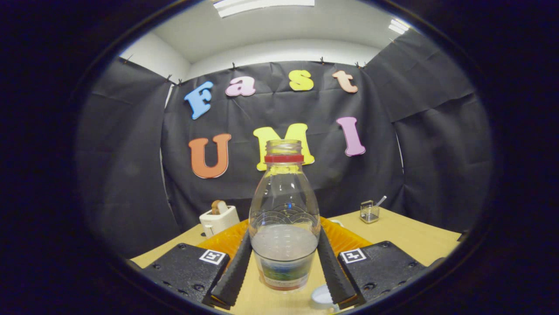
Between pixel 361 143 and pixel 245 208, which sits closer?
pixel 245 208

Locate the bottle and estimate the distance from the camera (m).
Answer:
(284, 218), 0.092 m

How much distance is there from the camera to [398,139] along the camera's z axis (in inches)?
33.61

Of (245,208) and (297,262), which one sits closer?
(297,262)

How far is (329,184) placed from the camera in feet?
2.628

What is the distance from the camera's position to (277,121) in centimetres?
86.1

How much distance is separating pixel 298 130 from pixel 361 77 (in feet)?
2.993

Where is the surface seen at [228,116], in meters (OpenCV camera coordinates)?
(-0.368, -0.352, 0.855)

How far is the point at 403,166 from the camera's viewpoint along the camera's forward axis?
0.820 m

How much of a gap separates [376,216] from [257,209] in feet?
2.190

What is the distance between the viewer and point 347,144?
2.759 feet

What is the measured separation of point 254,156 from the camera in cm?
81.8

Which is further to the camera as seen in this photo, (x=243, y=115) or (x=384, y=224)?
(x=243, y=115)

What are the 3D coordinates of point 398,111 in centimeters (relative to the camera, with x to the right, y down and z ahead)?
(89.6, -45.9, 76.7)

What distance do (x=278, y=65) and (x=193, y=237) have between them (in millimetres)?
1476

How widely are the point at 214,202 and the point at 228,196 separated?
7.67 inches

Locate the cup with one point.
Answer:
(322,299)

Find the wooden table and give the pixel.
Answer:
(406,236)

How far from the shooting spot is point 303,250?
88 mm

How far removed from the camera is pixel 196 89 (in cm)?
88.3
